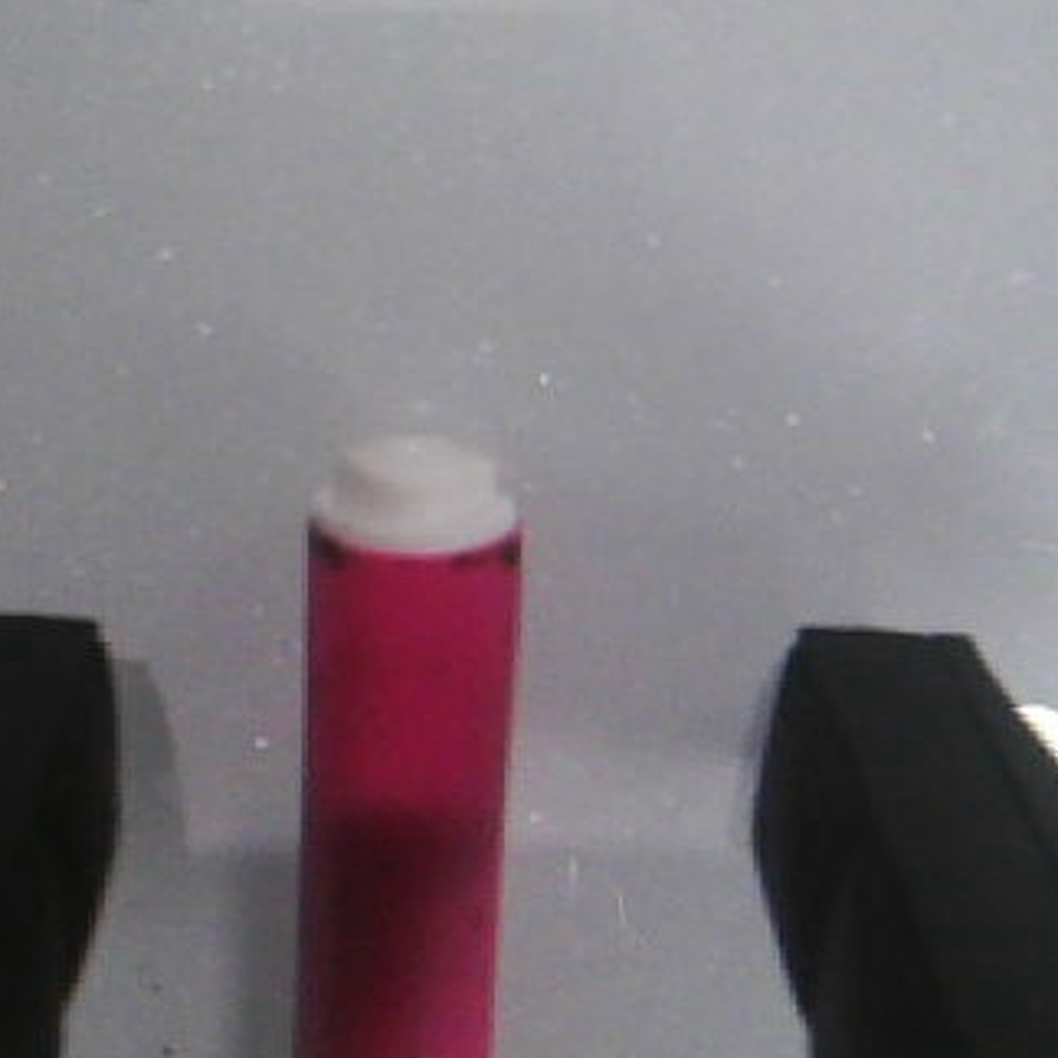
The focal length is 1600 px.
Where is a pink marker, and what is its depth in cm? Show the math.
Position in the image: (411, 542)
Edge pixels: (305, 834), (501, 839)
Apparent size = sqrt((501 - 305)^2 + (839 - 834)^2) = 196 px
Real size: about 1.5 cm
Depth = focal length * real size / apparent size = 1600 * 1.5 / 196 = 12.2 cm
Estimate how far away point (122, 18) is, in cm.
12.1
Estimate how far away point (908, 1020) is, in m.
0.08
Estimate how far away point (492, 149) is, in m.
0.12
